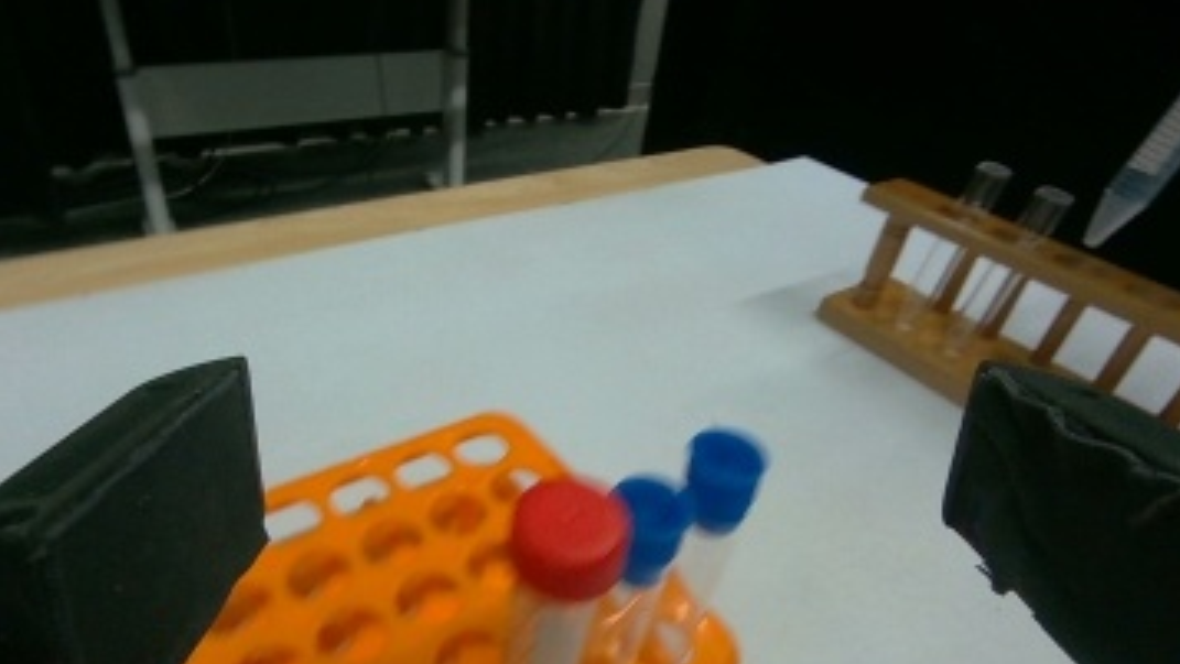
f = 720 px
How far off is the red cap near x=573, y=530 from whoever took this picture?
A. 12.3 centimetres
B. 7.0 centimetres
A.
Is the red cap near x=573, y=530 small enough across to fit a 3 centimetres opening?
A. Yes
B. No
A.
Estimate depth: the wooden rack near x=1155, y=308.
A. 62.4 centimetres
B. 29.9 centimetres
B.
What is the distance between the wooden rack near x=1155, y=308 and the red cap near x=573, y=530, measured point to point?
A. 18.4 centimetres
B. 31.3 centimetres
B.
